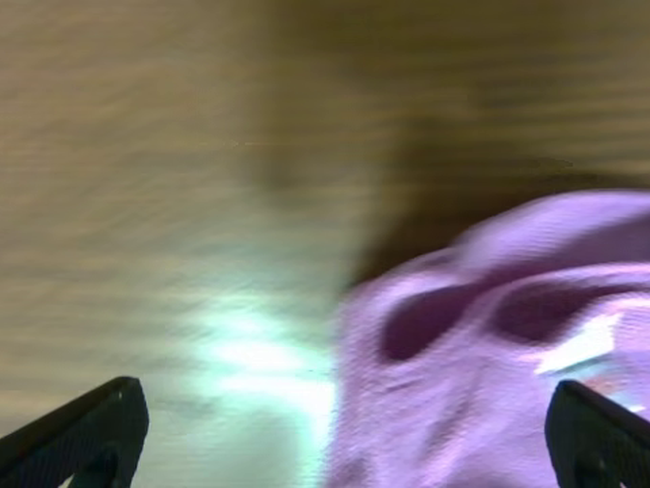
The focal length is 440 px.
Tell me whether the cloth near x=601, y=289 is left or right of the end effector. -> right
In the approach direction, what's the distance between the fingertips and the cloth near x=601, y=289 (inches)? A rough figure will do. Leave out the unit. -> 2
